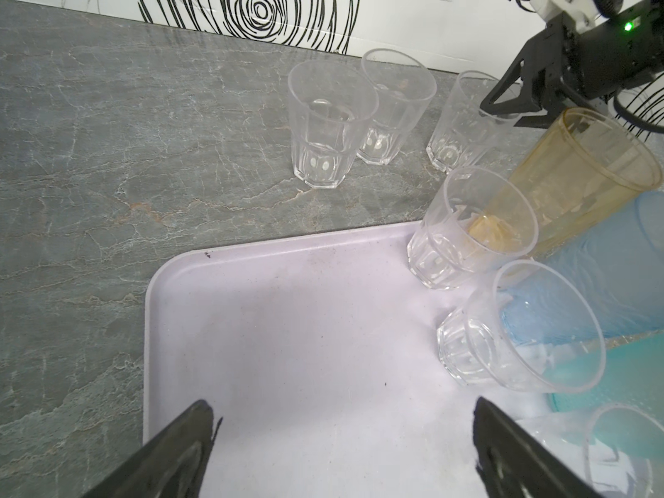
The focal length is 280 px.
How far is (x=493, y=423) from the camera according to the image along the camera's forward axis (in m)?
0.079

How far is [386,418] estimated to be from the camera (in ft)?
0.706

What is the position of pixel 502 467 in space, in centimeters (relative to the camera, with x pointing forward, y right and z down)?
(7.4, 4.8, 5.7)

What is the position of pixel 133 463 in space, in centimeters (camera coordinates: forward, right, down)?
(6.8, -4.7, 4.8)

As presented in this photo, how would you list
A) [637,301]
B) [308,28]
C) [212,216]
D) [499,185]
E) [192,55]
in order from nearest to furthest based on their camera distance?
1. [637,301]
2. [499,185]
3. [212,216]
4. [192,55]
5. [308,28]

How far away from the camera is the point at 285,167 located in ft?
1.046

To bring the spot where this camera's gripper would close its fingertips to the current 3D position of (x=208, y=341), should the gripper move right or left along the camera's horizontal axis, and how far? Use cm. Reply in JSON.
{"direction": "left", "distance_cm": 9.7}

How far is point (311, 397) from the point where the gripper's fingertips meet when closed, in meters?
0.132

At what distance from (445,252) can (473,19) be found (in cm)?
47.9

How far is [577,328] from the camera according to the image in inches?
8.13

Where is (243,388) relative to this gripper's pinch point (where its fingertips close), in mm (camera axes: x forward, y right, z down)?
(114, -68, 44)

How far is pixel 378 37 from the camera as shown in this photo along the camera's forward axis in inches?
19.11

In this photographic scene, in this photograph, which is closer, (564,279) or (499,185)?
(564,279)

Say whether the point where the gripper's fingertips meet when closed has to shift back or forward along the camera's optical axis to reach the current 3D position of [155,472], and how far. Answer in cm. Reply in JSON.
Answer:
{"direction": "back", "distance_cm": 2.6}

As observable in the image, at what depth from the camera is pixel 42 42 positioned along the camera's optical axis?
33.3 centimetres

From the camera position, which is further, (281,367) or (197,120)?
(197,120)

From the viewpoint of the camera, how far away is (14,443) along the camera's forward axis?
17.4 cm

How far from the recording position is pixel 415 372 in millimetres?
236

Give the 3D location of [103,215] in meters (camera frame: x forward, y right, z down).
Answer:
(0.251, -0.197, -0.027)

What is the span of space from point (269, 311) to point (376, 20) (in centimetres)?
48.3

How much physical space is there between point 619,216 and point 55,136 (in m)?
0.474

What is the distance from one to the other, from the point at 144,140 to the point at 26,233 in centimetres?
12.3

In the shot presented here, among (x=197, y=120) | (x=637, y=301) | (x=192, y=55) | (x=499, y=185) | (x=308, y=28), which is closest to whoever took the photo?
(x=637, y=301)

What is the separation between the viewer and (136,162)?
0.283m

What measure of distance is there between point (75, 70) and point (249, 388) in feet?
1.231

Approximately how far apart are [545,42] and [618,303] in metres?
0.231
